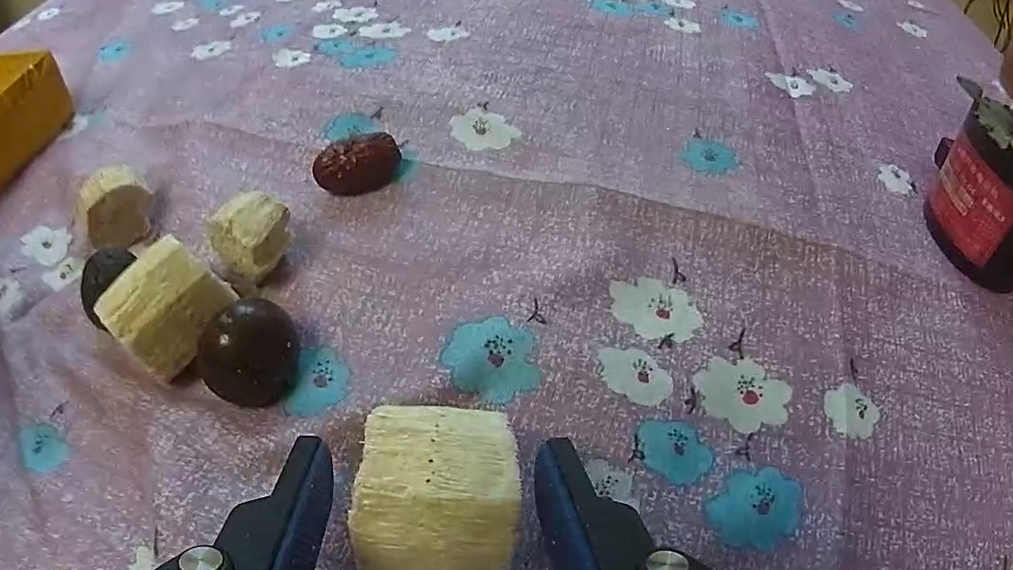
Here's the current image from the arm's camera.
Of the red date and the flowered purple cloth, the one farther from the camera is the flowered purple cloth.
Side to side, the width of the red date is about 2 centimetres.
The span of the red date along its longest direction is 3 centimetres.
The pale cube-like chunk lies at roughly 10 centimetres from the camera.
